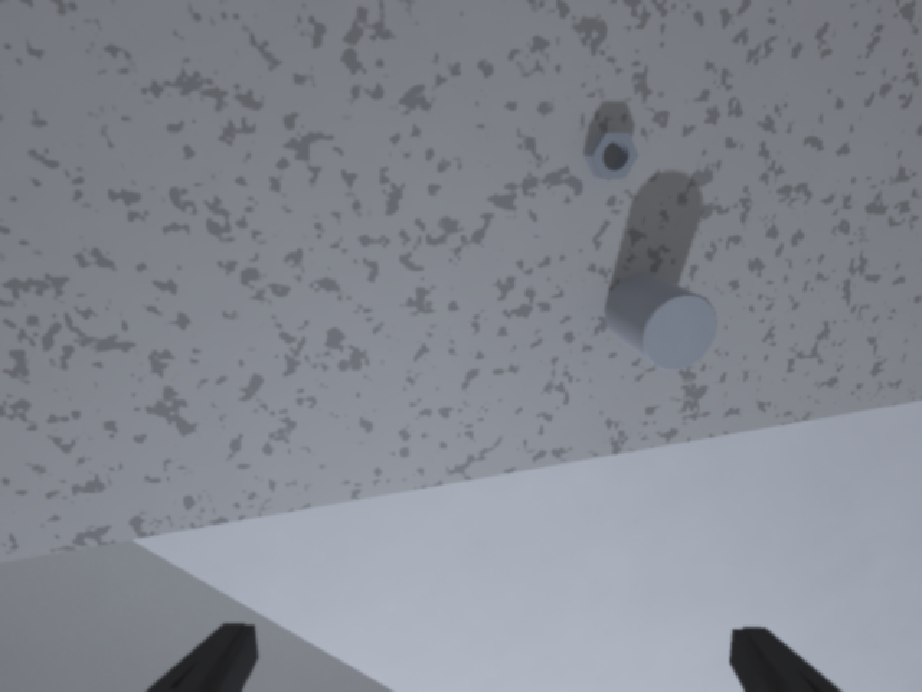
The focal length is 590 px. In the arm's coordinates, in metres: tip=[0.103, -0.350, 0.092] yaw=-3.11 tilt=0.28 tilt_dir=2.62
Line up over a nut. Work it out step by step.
Nut: at (621, 162)
Going straight down, the gripper lands at: (411, 392)
Gap right in the picture ≈ 0.068 m
Gap up in the picture ≈ 0.070 m
Picture right, in the arm's axes = (cos(yaw), sin(yaw)) = (cos(-3.11), sin(-3.11)) = (-1.000, -0.032)
Picture up, in the arm's axes = (-sin(yaw), cos(yaw)) = (0.032, -1.000)
Move = gap right × picture right + gap up × picture up = 0.068 × (-1.000, -0.032) + 0.070 × (0.032, -1.000) = (-0.066, -0.072) m
New position = tip + move = (0.103, -0.350) + (-0.066, -0.072) = (0.037, -0.422) m
Distance to move = √((-0.066)² + (-0.072)²) = 0.098 m
Lined up before the move (within 0.02 m)? 0.098 ≥ 0.02, so no
